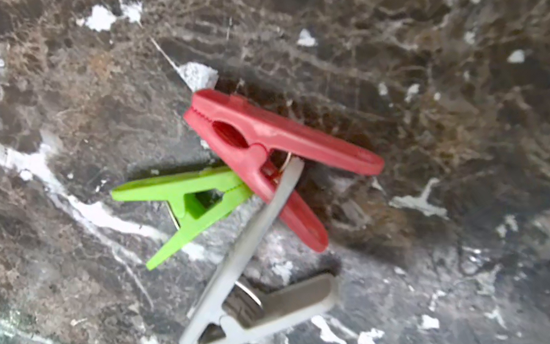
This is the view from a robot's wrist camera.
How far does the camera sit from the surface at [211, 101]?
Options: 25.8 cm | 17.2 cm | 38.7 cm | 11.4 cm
11.4 cm

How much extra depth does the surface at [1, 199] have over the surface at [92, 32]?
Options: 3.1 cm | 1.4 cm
3.1 cm

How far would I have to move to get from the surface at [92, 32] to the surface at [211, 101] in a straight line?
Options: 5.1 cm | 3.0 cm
5.1 cm

